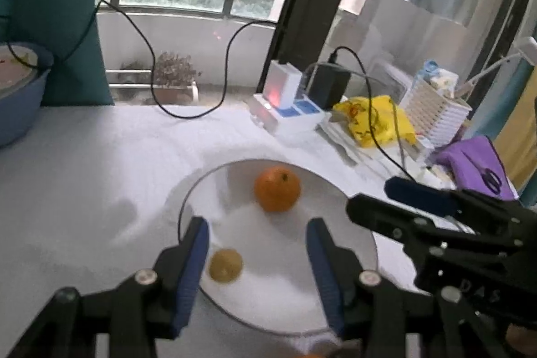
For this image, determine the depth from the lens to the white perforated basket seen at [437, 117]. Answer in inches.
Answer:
16
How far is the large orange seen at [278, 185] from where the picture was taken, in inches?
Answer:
10
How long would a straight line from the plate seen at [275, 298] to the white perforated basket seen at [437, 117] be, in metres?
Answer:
0.41
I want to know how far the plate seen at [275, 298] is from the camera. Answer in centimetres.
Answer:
20
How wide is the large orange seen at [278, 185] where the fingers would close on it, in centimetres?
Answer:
4
